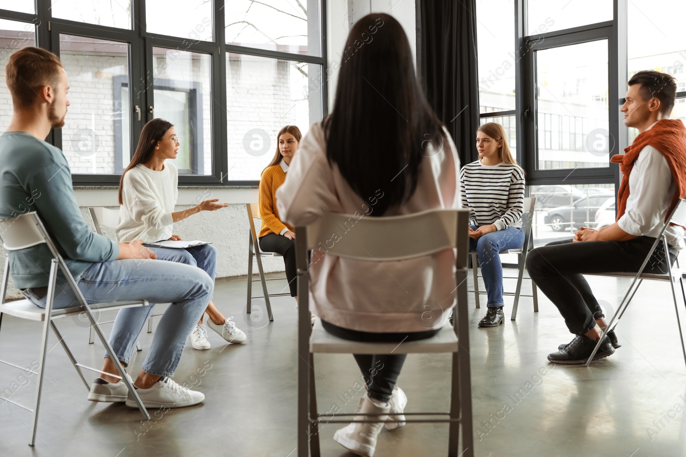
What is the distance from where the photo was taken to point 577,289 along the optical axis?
8.40ft

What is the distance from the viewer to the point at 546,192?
5543 mm

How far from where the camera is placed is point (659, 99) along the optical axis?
231 centimetres

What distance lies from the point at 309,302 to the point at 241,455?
0.57m

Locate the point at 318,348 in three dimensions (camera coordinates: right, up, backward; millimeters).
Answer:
(-56, -273, -1295)

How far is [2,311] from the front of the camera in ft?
6.18

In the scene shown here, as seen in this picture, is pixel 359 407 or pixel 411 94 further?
pixel 359 407

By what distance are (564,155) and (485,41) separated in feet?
4.64

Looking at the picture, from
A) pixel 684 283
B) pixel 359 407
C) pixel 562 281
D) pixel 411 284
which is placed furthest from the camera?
pixel 684 283

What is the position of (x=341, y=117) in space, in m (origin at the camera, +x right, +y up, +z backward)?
(0.00, 0.26, -1.34)

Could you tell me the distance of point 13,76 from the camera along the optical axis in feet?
5.60

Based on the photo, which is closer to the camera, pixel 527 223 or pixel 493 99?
pixel 527 223

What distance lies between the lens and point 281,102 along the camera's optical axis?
5.66m

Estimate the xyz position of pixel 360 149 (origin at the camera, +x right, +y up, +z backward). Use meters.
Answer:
(0.04, 0.18, -1.33)

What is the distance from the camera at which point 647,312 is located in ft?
11.2

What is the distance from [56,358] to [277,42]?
154 inches

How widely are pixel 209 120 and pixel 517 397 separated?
13.0 feet

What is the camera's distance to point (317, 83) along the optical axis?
595cm

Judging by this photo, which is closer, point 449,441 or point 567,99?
point 449,441

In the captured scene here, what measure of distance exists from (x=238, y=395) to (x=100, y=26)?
3550 millimetres

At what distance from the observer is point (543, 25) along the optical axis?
5383 millimetres

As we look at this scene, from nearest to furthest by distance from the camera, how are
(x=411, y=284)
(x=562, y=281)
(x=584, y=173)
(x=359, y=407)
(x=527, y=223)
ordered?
1. (x=411, y=284)
2. (x=359, y=407)
3. (x=562, y=281)
4. (x=527, y=223)
5. (x=584, y=173)

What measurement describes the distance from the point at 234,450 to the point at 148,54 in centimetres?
394
